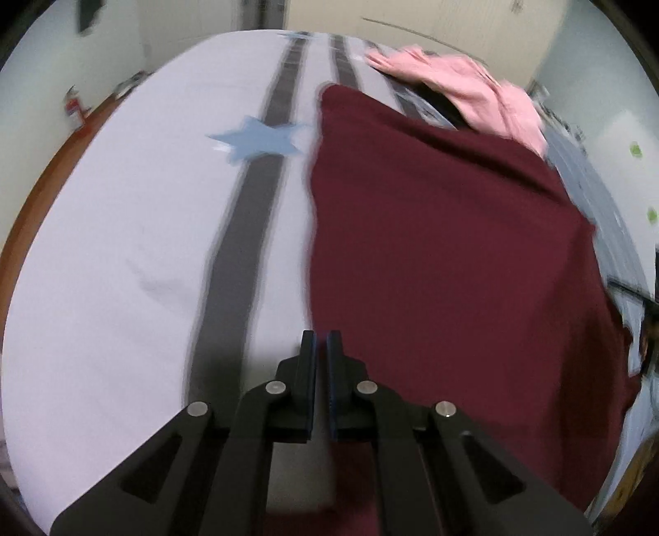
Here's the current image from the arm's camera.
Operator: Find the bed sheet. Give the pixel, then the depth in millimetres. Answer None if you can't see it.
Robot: (123, 230), 184 millimetres
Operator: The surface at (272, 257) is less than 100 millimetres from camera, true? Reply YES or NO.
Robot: NO
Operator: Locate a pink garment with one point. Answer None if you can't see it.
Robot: (465, 90)
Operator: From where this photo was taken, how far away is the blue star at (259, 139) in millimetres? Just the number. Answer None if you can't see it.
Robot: 251
